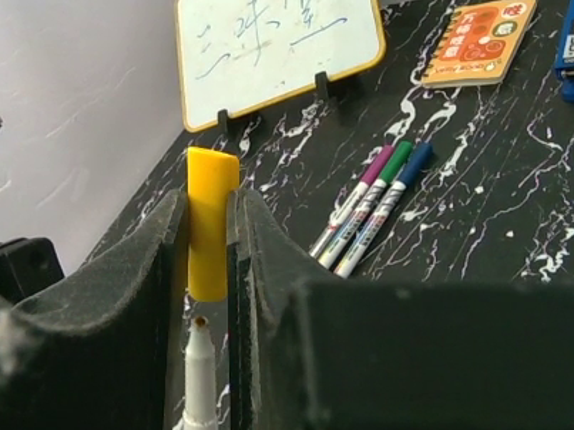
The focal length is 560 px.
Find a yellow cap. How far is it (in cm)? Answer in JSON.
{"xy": [210, 195], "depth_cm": 14.1}
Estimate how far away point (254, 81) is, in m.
0.678
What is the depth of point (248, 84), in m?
0.685
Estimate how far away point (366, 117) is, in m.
0.563
